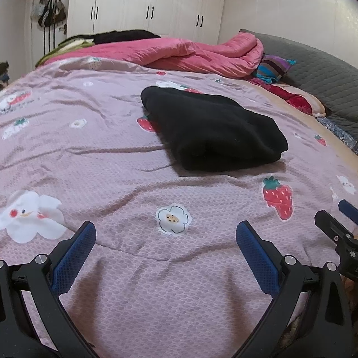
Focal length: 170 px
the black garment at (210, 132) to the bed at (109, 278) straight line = 7.1 inches
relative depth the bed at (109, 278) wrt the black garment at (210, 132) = -3.5 inches
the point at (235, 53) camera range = 44.7 inches
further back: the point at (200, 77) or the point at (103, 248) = the point at (200, 77)
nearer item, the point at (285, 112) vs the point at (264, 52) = the point at (285, 112)
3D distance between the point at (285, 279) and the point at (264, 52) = 74.5 inches
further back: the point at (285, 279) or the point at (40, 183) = the point at (40, 183)
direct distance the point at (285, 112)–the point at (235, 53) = 40.2 inches
